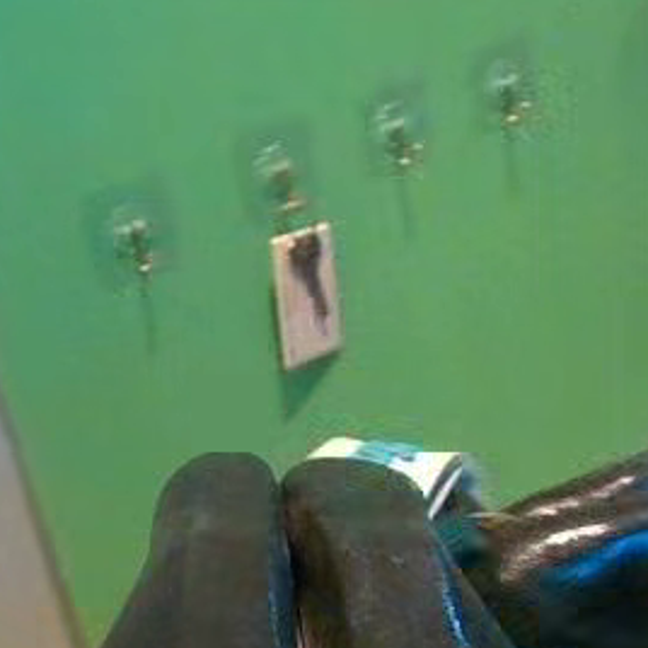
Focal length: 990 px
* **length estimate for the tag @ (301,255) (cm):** 7.9
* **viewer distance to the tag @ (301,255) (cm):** 58.0
